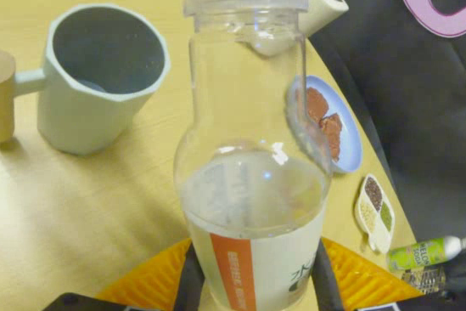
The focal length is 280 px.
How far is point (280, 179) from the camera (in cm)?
8.6
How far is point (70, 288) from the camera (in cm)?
13.4
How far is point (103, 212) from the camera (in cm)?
18.6
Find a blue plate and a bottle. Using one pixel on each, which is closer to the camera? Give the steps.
Blue plate: at (346, 163), depth ≈ 46.7 cm
Bottle: at (252, 153), depth ≈ 8.5 cm
Depths: 8.5 < 46.7
Closer: bottle
